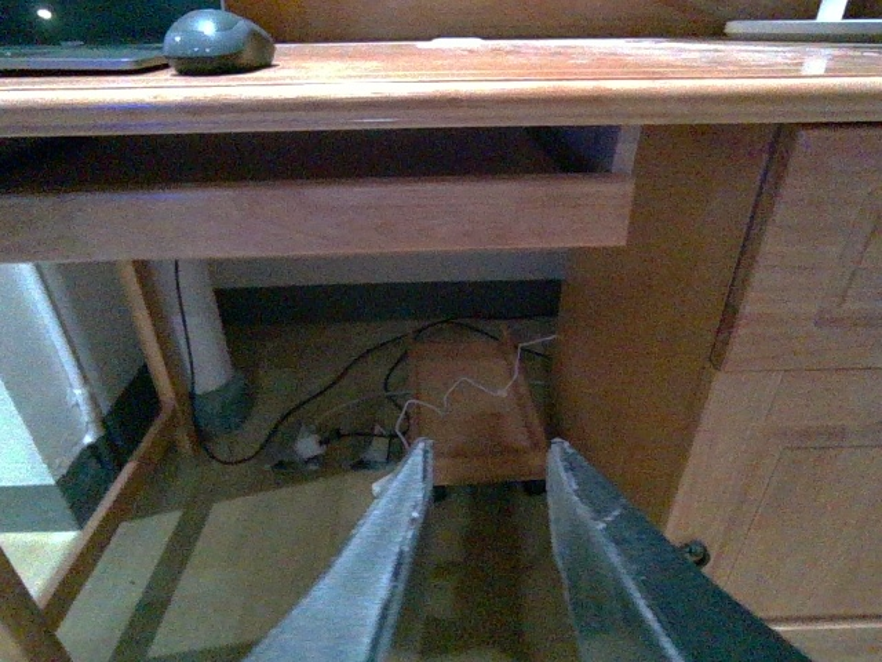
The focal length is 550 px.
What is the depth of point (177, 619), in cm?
80.9
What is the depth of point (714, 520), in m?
0.56
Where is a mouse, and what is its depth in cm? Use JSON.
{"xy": [218, 39], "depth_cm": 37.7}
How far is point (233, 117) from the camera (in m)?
0.33
